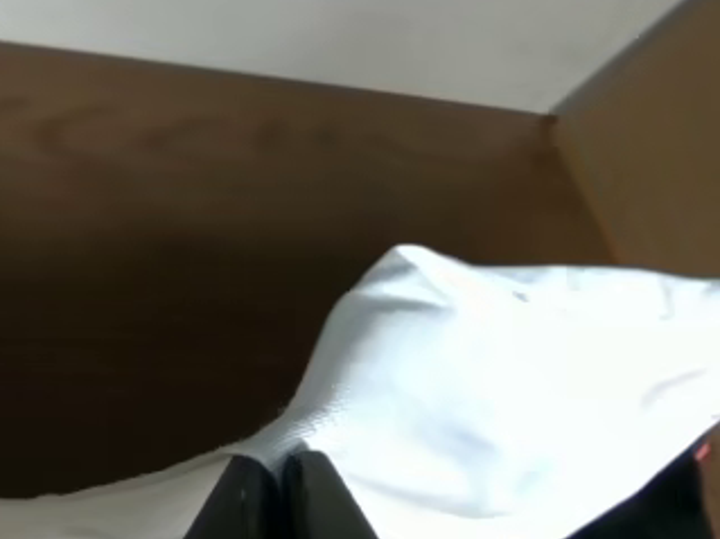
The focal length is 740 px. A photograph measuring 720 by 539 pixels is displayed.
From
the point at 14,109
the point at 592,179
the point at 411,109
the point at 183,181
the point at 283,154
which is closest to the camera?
the point at 14,109

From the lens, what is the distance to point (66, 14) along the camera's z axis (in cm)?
63.6

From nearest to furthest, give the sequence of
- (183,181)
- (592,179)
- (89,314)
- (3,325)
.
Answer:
(3,325) < (89,314) < (183,181) < (592,179)

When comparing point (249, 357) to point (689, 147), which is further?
point (689, 147)

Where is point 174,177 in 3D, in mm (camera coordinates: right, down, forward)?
(-180, -89, 691)

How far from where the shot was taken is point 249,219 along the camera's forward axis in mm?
721

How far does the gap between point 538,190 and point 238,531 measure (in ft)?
3.412

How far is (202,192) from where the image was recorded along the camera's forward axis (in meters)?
0.703

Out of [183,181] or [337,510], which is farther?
[183,181]

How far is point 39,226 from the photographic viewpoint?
581mm

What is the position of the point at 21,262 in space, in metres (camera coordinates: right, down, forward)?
(-0.269, -0.005, 0.557)

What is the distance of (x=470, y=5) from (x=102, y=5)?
419 mm

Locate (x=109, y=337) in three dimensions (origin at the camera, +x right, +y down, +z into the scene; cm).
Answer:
(-20.1, 5.4, 57.2)

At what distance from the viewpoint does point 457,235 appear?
0.906m

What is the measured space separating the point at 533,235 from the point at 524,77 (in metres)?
0.224

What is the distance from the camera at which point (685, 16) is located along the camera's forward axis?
983 millimetres

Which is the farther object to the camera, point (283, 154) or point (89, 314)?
point (283, 154)

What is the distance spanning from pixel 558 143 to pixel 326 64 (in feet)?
1.474

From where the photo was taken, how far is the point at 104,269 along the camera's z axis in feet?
1.961

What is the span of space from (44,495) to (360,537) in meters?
0.490

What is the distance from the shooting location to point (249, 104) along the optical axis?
80.3cm

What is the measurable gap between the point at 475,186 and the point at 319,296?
0.348m

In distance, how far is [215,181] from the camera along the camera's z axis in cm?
71.9
